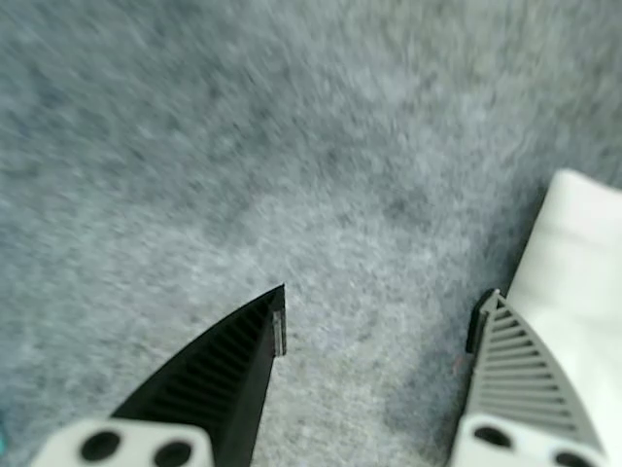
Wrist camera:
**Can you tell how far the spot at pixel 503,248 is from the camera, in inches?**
5.7 inches.

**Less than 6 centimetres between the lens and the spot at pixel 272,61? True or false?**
False

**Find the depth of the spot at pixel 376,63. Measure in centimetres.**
Approximately 12.6 centimetres.

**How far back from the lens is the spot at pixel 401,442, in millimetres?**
That's 164 millimetres.

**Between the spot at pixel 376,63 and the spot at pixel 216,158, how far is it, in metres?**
Straight line: 0.054 metres.

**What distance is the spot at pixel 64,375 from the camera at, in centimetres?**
Close to 15.2 centimetres.

